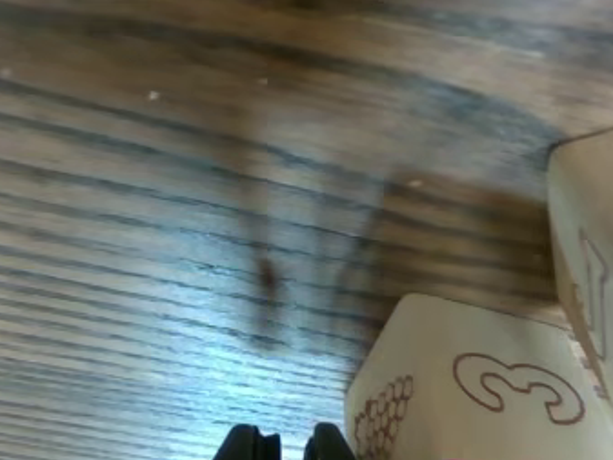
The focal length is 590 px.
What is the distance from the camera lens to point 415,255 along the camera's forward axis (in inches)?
3.61

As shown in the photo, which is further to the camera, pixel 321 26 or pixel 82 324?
pixel 82 324

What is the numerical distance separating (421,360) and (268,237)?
2.9 cm

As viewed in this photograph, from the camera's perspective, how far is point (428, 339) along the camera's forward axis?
0.089 meters

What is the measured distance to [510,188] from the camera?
0.278 feet

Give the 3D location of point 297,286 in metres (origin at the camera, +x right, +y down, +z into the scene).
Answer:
(-0.002, 0.009, 0.095)

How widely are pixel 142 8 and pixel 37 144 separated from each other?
25 mm

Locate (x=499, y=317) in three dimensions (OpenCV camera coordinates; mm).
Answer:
(31, 14, 98)

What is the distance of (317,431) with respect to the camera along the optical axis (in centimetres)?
8.9

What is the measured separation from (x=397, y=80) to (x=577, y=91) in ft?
0.074

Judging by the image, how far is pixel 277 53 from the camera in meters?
0.073

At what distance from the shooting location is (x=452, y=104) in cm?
7.7

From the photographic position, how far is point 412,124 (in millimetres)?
79

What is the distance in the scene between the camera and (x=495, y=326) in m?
0.096

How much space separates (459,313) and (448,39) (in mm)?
43

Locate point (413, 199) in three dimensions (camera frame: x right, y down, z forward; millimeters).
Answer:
(15, -4, 86)

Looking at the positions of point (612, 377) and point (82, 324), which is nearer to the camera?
point (612, 377)

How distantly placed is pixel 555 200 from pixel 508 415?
30mm

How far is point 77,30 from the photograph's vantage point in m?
0.071

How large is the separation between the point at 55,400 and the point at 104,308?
2.9cm
